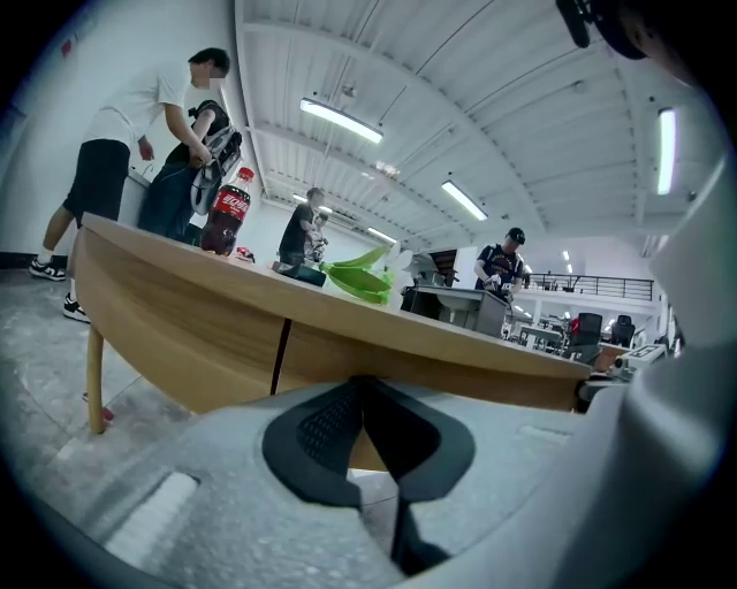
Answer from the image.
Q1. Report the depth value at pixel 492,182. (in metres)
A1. 2.298 m

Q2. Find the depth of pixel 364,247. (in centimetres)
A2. 544.1 cm

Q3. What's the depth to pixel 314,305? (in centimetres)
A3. 7.6 cm

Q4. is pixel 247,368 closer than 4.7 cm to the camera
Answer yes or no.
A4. no

